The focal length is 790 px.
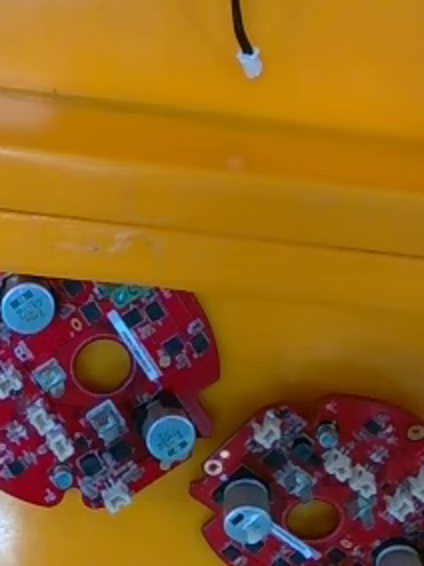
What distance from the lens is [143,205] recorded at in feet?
0.59

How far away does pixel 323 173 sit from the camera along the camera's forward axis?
194mm

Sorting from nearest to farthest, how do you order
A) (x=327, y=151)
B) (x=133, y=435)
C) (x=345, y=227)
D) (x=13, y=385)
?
(x=345, y=227), (x=327, y=151), (x=13, y=385), (x=133, y=435)

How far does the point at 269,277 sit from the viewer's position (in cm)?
18.9

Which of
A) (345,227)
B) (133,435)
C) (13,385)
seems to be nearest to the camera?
(345,227)

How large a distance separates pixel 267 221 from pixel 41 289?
0.251 ft

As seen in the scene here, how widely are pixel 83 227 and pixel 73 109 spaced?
0.198 ft

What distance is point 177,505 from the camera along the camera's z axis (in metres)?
0.28

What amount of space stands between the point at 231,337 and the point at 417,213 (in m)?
0.09

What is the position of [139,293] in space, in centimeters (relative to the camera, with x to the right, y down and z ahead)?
(-2.2, 0.3, 23.8)

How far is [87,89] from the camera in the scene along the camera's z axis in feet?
0.76

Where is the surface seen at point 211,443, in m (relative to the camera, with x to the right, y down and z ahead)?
(-0.001, 0.055, 0.276)

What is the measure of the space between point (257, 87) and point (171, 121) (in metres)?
0.03

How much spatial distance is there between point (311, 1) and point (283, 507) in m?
0.17

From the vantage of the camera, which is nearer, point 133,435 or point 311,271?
point 311,271

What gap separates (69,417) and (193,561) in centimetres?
8.0

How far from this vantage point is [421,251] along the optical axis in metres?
0.19

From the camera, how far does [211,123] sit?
0.775 feet

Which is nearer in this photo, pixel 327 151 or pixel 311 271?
pixel 311 271

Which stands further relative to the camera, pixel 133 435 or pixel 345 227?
pixel 133 435

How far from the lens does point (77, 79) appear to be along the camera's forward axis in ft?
0.76

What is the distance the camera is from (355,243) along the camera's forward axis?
189mm

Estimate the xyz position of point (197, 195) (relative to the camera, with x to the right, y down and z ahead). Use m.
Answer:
(-0.004, -0.020, 0.180)
